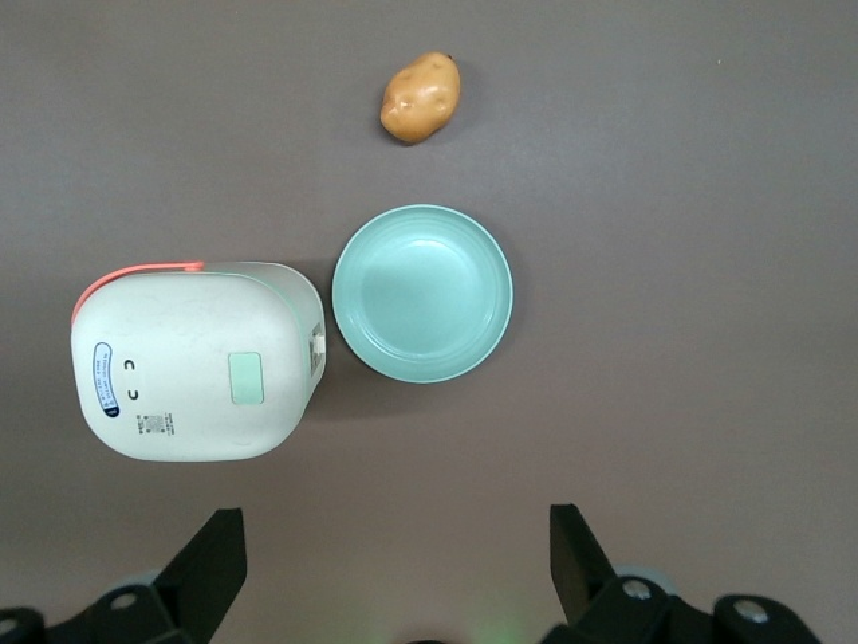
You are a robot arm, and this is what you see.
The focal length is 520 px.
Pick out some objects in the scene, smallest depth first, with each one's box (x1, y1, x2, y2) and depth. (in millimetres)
- white rice cooker: [71, 262, 326, 462], 411 mm
- brown potato: [381, 51, 460, 144], 500 mm
- turquoise plate: [332, 204, 513, 384], 585 mm

